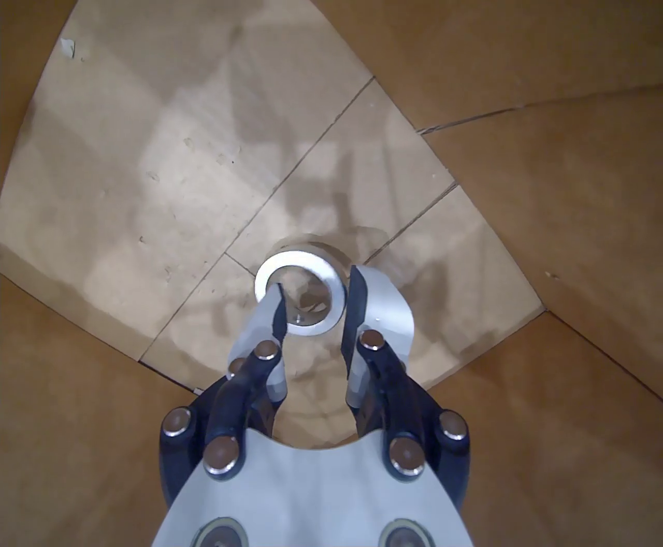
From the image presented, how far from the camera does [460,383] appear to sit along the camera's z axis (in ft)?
0.600

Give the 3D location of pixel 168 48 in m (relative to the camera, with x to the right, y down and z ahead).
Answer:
(-0.069, -0.099, 0.101)

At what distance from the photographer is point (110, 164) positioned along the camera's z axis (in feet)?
0.397

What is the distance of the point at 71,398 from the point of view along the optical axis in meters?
0.139

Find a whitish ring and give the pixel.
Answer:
(300, 258)

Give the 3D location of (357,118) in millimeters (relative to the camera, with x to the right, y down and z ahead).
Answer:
(15, -74, 117)

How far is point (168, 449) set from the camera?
0.063 metres

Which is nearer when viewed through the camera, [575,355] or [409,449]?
[409,449]

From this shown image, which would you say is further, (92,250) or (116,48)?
(92,250)

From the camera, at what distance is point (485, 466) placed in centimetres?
14.0

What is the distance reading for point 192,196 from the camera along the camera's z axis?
12.9 centimetres

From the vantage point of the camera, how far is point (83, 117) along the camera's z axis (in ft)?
0.364

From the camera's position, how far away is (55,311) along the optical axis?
0.512ft

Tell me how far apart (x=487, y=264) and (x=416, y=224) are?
2.15 inches

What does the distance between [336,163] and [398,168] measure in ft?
0.105

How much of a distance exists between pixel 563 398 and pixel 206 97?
0.238 meters

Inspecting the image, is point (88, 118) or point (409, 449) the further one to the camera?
point (88, 118)

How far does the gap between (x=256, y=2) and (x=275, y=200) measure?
3.32 inches
